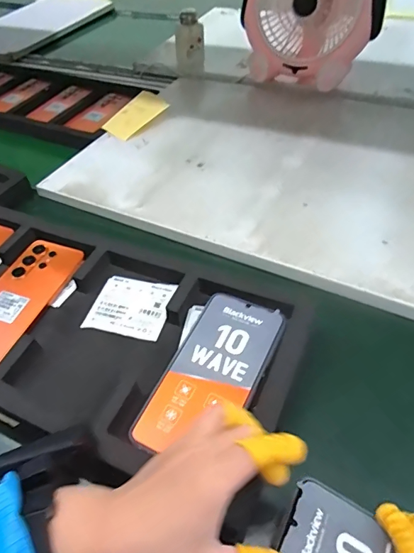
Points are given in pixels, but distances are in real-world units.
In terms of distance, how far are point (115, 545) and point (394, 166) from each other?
0.607 metres

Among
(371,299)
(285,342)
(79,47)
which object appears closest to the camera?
(285,342)

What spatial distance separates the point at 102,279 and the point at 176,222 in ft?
0.486

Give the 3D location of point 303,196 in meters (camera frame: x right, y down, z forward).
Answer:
(0.131, -0.108, 0.582)

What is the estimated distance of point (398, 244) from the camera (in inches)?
20.39

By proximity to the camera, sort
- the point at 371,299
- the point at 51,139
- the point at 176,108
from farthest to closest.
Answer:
the point at 176,108, the point at 51,139, the point at 371,299

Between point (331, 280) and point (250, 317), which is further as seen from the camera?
point (331, 280)

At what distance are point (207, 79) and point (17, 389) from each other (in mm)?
817

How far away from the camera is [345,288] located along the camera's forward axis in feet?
1.546

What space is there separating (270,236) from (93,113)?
52.5cm

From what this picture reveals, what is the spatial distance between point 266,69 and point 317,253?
20.31 inches

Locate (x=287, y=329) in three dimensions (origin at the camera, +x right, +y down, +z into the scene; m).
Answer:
(0.074, 0.050, 0.389)

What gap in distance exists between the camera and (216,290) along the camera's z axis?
1.400 ft

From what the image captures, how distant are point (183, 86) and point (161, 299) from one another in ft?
2.105

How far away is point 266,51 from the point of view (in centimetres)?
83.1

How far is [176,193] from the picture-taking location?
607 mm

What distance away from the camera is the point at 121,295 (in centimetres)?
44.8

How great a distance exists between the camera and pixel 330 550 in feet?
0.934

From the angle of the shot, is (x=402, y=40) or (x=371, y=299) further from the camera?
(x=402, y=40)

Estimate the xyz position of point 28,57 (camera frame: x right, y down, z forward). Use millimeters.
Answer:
(-481, -587, 1087)

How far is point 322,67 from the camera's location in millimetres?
803

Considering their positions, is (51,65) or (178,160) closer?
(178,160)

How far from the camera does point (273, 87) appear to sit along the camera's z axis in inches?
34.28
